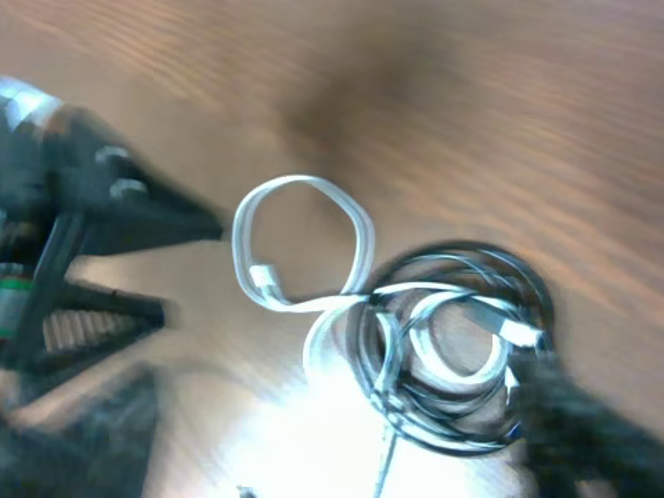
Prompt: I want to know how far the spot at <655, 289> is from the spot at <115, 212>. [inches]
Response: Around 11.5 in, point to point.

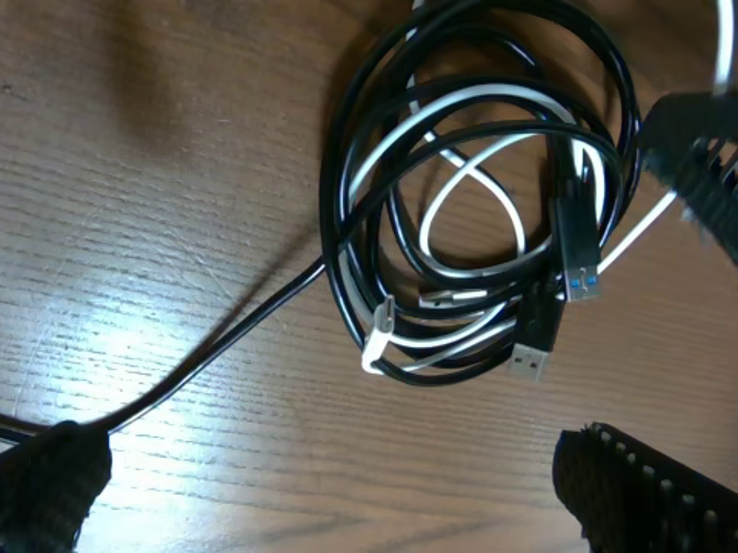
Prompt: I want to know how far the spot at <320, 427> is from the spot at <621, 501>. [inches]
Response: Around 5.5 in, point to point.

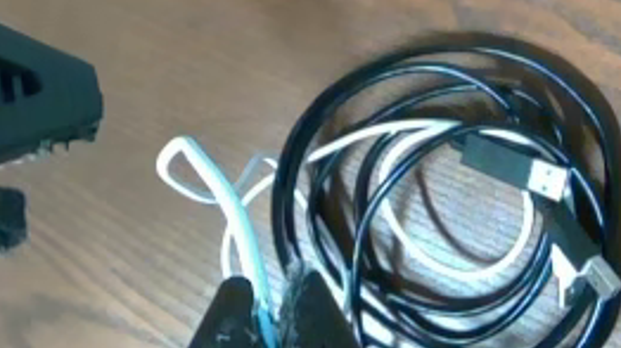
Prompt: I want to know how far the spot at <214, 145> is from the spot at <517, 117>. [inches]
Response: Around 5.4 in, point to point.

